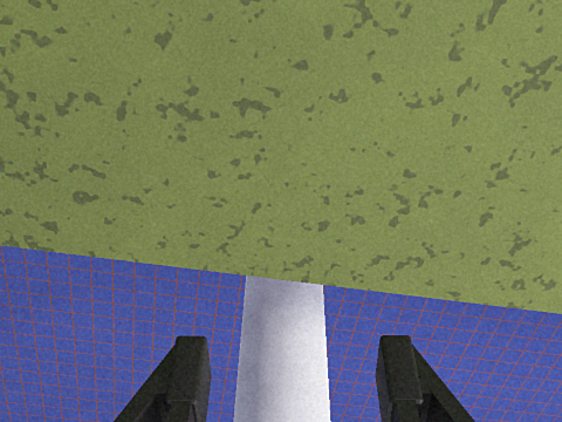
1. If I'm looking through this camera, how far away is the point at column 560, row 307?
28.6 centimeters
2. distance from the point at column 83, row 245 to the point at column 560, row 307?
21.6 centimeters
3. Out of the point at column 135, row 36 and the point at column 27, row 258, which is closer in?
The point at column 135, row 36
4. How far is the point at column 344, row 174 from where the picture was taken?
24.4 centimeters
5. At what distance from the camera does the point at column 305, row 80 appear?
22.0 centimeters
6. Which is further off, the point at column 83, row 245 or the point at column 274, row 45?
The point at column 83, row 245
